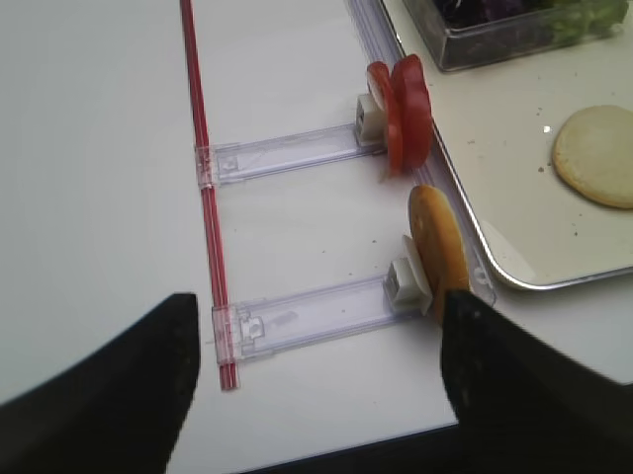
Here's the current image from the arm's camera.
Q1. Left or right of the gripper: the tray at pixel x=548, y=239?
A1. Right.

Q2. how much further forward from the fingertips to the tray at pixel x=548, y=239
I need it in centimetres.
A2. 21.4 cm.

